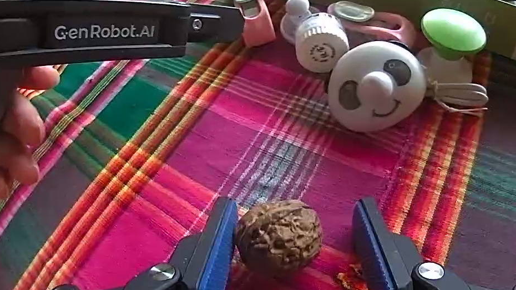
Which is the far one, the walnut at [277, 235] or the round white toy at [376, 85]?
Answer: The round white toy.
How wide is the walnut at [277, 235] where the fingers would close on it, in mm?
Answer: Around 28 millimeters.
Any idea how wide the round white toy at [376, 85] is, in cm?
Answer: Around 4.4 centimeters.
